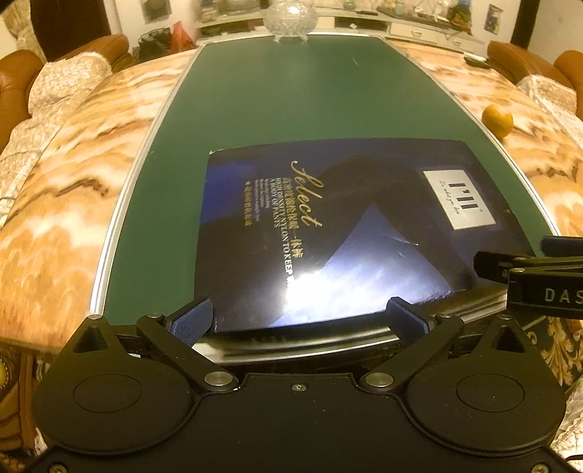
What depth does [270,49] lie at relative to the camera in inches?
22.03

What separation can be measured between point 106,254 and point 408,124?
1.399 ft

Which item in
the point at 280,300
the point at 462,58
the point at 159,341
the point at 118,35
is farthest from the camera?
the point at 118,35

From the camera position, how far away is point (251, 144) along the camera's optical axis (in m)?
0.328

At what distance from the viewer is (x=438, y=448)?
3.5 centimetres

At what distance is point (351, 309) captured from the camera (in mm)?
148

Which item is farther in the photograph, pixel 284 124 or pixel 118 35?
pixel 118 35

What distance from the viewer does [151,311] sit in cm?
20.5

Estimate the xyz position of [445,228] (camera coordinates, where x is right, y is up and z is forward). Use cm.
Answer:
(10.8, 0.4, 18.0)

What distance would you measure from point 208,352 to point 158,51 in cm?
219.7

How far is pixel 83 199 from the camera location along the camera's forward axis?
0.298 m

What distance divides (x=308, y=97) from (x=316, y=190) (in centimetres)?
27.5

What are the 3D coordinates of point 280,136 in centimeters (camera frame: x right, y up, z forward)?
(-2.2, 12.6, 33.6)

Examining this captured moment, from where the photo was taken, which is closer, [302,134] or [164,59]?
[302,134]

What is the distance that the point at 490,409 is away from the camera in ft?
0.130

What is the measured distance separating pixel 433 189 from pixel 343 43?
0.630 m

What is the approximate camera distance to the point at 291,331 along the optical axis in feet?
0.509

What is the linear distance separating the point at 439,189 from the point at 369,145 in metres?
0.074

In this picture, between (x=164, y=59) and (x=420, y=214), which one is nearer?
(x=420, y=214)

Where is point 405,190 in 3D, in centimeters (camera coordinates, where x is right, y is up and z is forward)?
(8.4, 3.4, 20.0)

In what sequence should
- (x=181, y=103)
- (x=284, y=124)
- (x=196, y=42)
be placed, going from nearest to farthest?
(x=284, y=124) → (x=181, y=103) → (x=196, y=42)

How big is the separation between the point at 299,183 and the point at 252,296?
0.304 feet

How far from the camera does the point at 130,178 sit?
0.976ft
